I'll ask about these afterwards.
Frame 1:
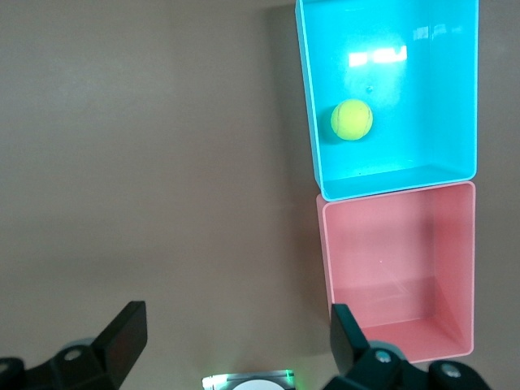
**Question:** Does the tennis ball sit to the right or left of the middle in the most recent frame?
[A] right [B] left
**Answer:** A

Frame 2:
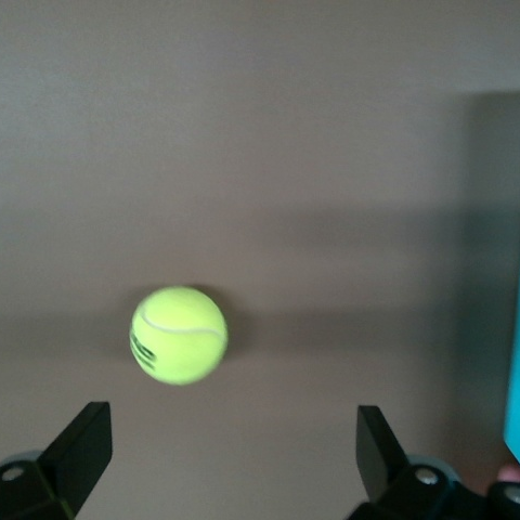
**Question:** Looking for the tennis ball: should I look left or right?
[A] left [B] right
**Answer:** A

